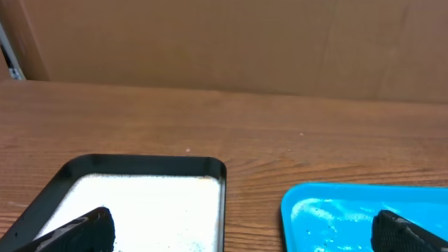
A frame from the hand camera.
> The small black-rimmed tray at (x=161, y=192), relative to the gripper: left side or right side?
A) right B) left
B) left
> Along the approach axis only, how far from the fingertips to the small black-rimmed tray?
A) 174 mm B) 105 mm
A) 174 mm
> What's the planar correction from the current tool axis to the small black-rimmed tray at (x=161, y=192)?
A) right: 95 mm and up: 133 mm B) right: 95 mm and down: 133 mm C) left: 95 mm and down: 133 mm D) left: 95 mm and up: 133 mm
C) left: 95 mm and down: 133 mm
